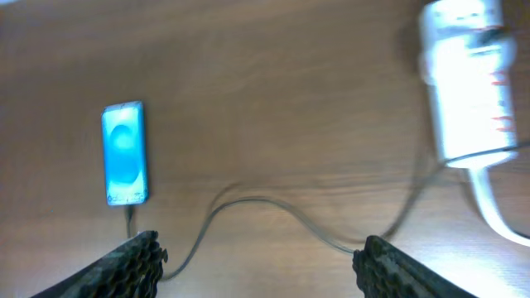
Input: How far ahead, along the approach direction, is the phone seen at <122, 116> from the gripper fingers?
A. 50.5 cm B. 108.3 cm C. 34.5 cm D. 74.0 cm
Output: C.
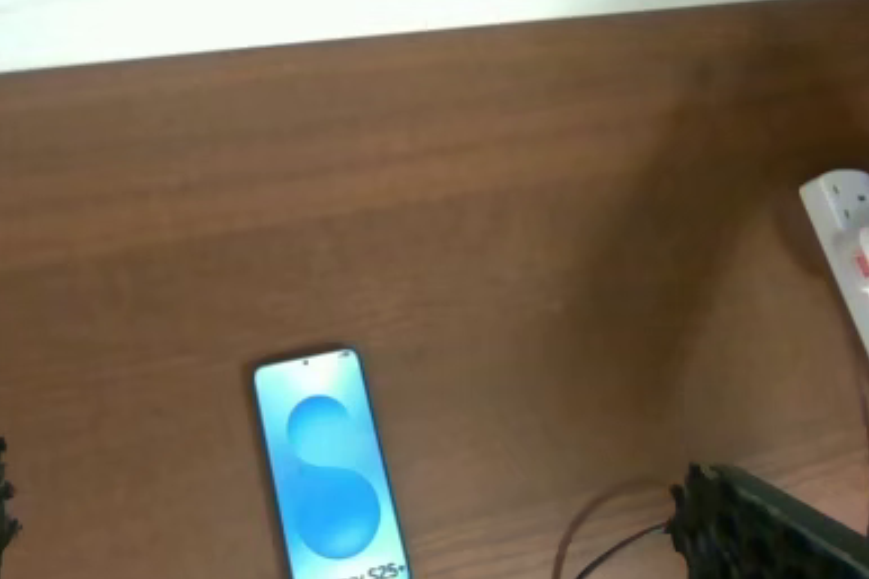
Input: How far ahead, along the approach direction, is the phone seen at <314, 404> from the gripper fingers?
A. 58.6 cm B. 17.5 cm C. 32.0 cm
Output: C.
